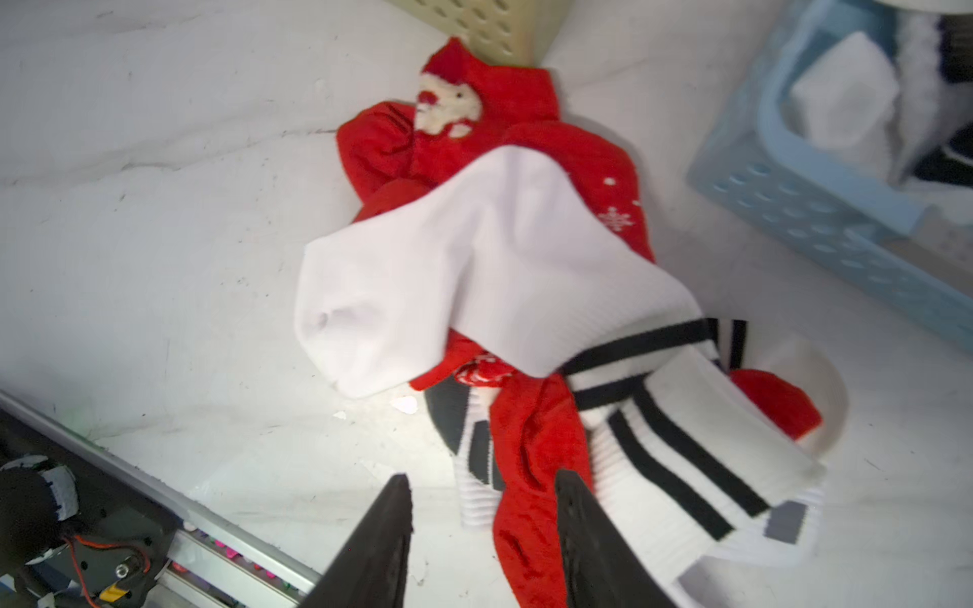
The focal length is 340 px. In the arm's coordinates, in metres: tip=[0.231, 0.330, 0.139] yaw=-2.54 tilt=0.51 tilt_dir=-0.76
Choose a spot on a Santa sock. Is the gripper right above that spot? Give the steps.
Santa sock: pixel (447, 105)
Where the gripper would land: (501, 407)
Error right in the image ≈ -0.032 m
Error up in the image ≈ 0.157 m
Image right, in the arm's axes = (cos(yaw), sin(yaw)) = (cos(-2.54), sin(-2.54)) = (-0.824, -0.566)
Image up, in the arm's axes = (-sin(yaw), cos(yaw)) = (0.566, -0.824)
Move = error right · image right + error up · image up = -0.032 · (-0.824, -0.566) + 0.157 · (0.566, -0.824) = (0.115, -0.111) m
Goal = tip + move = (0.231, 0.330) + (0.115, -0.111) = (0.346, 0.219) m
Distance to move = √(0.115² + (-0.111)²) = 0.160 m
Lined up (within 0.02 m)? 0.160 ≥ 0.02, so no
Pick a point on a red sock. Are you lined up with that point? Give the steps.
Red sock: pixel (527, 437)
Where the gripper would land: (501, 407)
Error right in the image ≈ 0.013 m
Error up in the image ≈ -0.013 m
Image right, in the arm's axes = (cos(yaw), sin(yaw)) = (cos(-2.54), sin(-2.54)) = (-0.824, -0.566)
Image up, in the arm's axes = (-sin(yaw), cos(yaw)) = (0.566, -0.824)
Move = error right · image right + error up · image up = 0.013 · (-0.824, -0.566) + (-0.013) · (0.566, -0.824) = (-0.018, 0.003) m
Goal = tip + move = (0.231, 0.330) + (-0.018, 0.003) = (0.213, 0.333) m
Distance to move = √((-0.018)² + 0.003²) = 0.018 m
Lined up (within 0.02 m)? 0.018 < 0.02, so yes
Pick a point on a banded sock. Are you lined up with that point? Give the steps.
Banded sock: pixel (683, 452)
Where the gripper would land: (501, 407)
Error right in the image ≈ 0.081 m
Error up in the image ≈ -0.011 m
Image right, in the arm's axes = (cos(yaw), sin(yaw)) = (cos(-2.54), sin(-2.54)) = (-0.824, -0.566)
Image up, in the arm's axes = (-sin(yaw), cos(yaw)) = (0.566, -0.824)
Move = error right · image right + error up · image up = 0.081 · (-0.824, -0.566) + (-0.011) · (0.566, -0.824) = (-0.073, -0.037) m
Goal = tip + move = (0.231, 0.330) + (-0.073, -0.037) = (0.158, 0.293) m
Distance to move = √((-0.073)² + (-0.037)²) = 0.082 m
Lined up (within 0.02 m)? 0.082 ≥ 0.02, so no
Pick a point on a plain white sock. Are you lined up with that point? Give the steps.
Plain white sock: pixel (474, 264)
Where the gripper would land: (501, 407)
Error right in the image ≈ -0.012 m
Error up in the image ≈ 0.068 m
Image right, in the arm's axes = (cos(yaw), sin(yaw)) = (cos(-2.54), sin(-2.54)) = (-0.824, -0.566)
Image up, in the arm's axes = (-sin(yaw), cos(yaw)) = (0.566, -0.824)
Move = error right · image right + error up · image up = -0.012 · (-0.824, -0.566) + 0.068 · (0.566, -0.824) = (0.048, -0.049) m
Goal = tip + move = (0.231, 0.330) + (0.048, -0.049) = (0.279, 0.281) m
Distance to move = √(0.048² + (-0.049)²) = 0.069 m
Lined up (within 0.02 m)? 0.069 ≥ 0.02, so no
